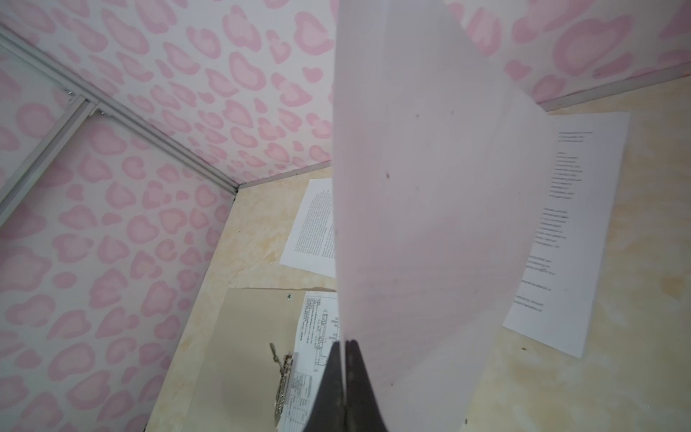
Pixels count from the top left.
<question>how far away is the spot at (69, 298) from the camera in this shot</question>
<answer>54.0 centimetres</answer>
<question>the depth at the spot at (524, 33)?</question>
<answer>32.4 centimetres</answer>
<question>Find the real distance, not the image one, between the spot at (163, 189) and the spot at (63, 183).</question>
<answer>19.2 centimetres</answer>
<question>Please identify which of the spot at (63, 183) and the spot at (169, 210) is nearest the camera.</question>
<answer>the spot at (63, 183)</answer>
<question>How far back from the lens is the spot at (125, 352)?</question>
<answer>60.9 centimetres</answer>
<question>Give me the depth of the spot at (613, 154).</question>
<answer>30.2 centimetres</answer>
